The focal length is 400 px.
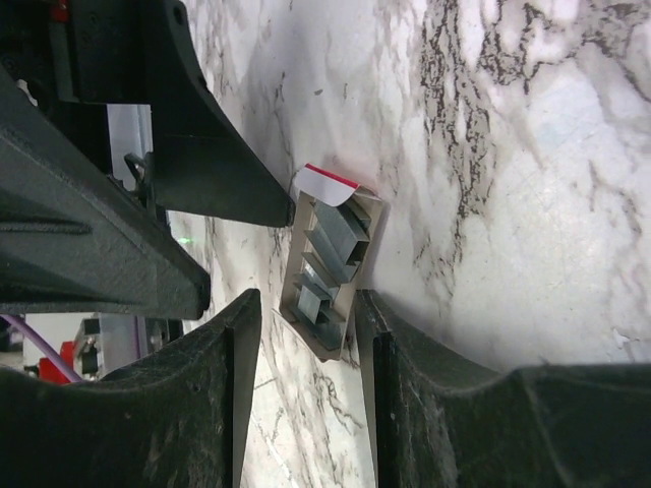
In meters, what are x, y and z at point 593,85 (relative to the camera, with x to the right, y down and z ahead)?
(0.062, -0.037, 0.092)

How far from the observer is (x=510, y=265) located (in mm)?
109

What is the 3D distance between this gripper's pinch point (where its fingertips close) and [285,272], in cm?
4.0

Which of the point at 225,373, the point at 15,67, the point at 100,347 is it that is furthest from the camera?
the point at 100,347

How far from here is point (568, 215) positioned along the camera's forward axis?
0.10 m

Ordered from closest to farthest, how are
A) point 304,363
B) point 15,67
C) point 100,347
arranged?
point 15,67 < point 304,363 < point 100,347

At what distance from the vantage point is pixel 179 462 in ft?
0.21

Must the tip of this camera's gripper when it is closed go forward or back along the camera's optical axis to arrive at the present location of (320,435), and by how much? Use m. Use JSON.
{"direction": "forward", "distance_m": 0.032}

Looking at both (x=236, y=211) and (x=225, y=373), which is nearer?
(x=225, y=373)

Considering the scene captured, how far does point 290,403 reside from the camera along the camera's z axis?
0.665 ft

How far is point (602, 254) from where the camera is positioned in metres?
0.09

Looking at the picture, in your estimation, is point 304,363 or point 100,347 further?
point 100,347

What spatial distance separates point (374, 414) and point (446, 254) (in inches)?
2.11

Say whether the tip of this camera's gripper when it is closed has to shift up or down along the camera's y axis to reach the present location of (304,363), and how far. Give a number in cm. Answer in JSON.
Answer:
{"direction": "down", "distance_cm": 3.8}

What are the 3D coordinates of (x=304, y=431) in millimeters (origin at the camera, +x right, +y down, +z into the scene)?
(-11, 90, 192)

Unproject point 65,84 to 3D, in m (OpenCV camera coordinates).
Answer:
(-0.105, -0.064, 0.158)

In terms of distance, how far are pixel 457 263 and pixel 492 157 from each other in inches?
1.29

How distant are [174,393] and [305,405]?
14.0 cm

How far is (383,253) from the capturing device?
0.15 m

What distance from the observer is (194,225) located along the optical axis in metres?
0.32

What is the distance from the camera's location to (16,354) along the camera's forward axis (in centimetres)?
206.0

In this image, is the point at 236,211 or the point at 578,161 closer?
the point at 578,161

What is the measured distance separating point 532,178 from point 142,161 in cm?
42.9

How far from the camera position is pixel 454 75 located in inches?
4.82

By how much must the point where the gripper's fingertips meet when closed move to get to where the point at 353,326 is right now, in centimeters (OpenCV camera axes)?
(1.7, 1.4, 1.0)

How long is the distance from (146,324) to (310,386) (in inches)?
12.89

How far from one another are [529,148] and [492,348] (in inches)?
2.18
